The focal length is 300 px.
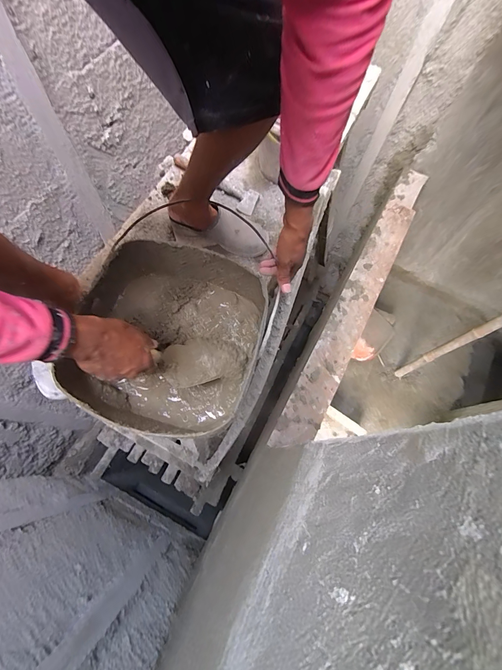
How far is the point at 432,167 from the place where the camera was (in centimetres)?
158.8

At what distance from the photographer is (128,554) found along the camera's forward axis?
1.353 m

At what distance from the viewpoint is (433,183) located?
1.649 m

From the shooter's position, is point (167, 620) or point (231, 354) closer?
point (231, 354)

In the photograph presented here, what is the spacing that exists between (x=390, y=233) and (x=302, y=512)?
1.542 meters

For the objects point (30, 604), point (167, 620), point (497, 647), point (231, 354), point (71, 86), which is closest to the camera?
point (497, 647)

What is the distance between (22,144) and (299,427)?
131.3 cm

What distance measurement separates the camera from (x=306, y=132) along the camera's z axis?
373mm

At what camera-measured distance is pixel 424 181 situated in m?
1.656

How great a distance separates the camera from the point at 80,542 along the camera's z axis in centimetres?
124.8

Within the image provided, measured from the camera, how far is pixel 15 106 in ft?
2.674

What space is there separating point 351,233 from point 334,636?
7.865 feet

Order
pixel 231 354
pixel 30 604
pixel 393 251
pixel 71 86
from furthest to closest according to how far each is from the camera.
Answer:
pixel 393 251
pixel 71 86
pixel 30 604
pixel 231 354

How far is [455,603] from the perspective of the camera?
122mm

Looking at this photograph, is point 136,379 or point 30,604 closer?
point 136,379

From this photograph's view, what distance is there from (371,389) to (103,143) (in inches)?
81.51

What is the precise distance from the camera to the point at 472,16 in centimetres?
112.8

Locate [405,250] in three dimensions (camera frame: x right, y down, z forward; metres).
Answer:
(1.053, -0.568, 2.084)

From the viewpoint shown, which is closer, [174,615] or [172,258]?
[172,258]

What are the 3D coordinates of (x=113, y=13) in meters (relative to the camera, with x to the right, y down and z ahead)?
(-0.164, -0.382, 0.366)

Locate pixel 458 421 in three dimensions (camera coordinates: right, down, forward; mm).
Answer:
(121, 50, 176)

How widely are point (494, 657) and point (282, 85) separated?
1.621ft

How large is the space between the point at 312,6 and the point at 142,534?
2.029 m
